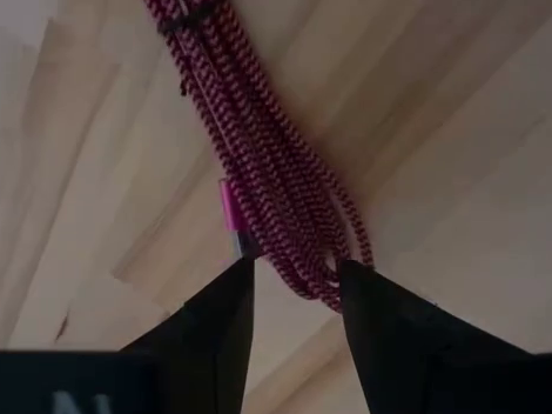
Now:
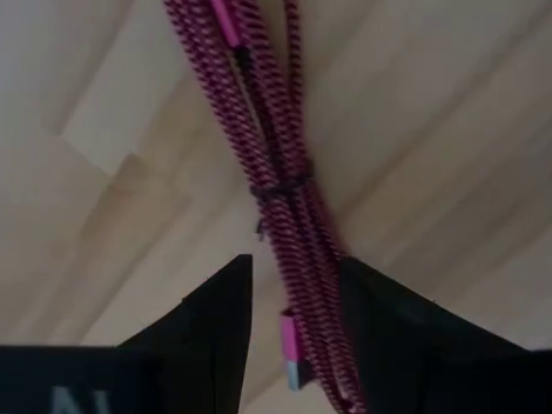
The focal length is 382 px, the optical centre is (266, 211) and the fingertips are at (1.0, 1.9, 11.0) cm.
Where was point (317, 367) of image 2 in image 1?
[266, 248]
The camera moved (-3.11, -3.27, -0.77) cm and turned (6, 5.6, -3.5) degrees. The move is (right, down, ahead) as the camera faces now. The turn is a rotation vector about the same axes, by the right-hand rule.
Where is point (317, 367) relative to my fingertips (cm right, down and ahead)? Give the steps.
Same point in image 1: (266, 248)
Lens distortion: small
With the camera's turn undone = (266, 248) rotated by (-6, -5.6, 3.5) degrees = (225, 288)
Shift in x = 225 − 317 = -92 px
Pixels from centre = 225 − 266 = -41 px
Depth = (focal length × move right − pixels from centre × move ahead) ÷ shift = (382 × (-3.11) − (-41) × (-0.77)) ÷ (-92) = (-1188.02 − 31.57) ÷ (-92) = -1219.59 ÷ (-92) = 13.3 cm
Right of the camera = (x − centre x) × depth ÷ focal length = (317 − 266) × 13.3 ÷ 382 = 1.8 cm
Down from the camera = (y − centre y) × depth ÷ focal length = (367 − 211) × 13.3 ÷ 382 = 5.4 cm
Offset = (right, down, depth) − fingertips = (1.8, 5.4, 13.3) − (1.0, 1.9, 11.0) = (0.8, 3.5, 2.3) cm
Is that point where the fingertips would close? no
